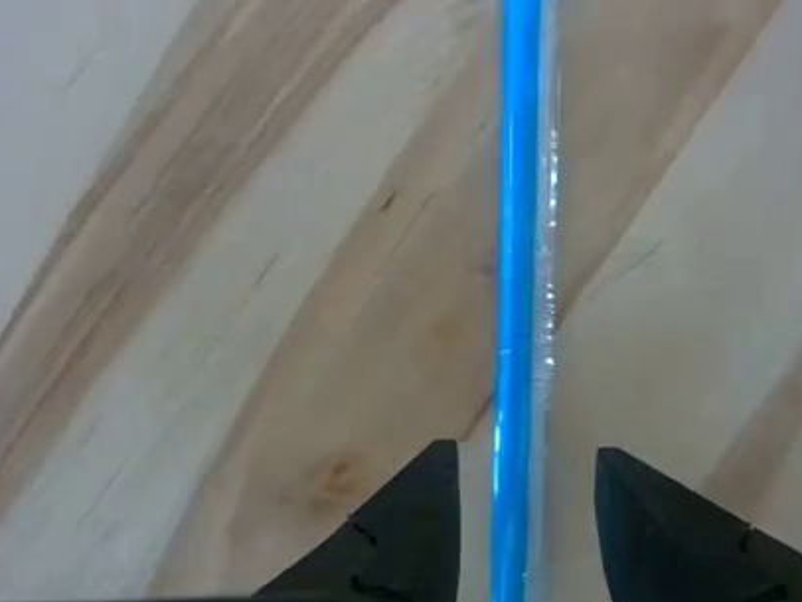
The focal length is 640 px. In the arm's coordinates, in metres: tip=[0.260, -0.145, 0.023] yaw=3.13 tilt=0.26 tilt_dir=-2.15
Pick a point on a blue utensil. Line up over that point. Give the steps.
Blue utensil: at (520, 297)
Where the gripper would land: (517, 446)
Error right in the picture ≈ 0.001 m
Error up in the picture ≈ 0.029 m
Picture right, in the arm's axes = (cos(yaw), sin(yaw)) = (cos(3.13), sin(3.13)) = (-1.000, 0.012)
Picture up, in the arm's axes = (-sin(yaw), cos(yaw)) = (-0.012, -1.000)
Move = error right * picture right + error up * picture up = 0.001 * (-1.000, 0.012) + 0.029 * (-0.012, -1.000) = (-0.001, -0.029) m
Target = tip + move = (0.260, -0.145) + (-0.001, -0.029) = (0.259, -0.174) m
Distance to move = sqrt((-0.001)^2 + (-0.029)^2) = 0.029 m
Lined up already (within 0.02 m)? 0.029 >= 0.02, so no
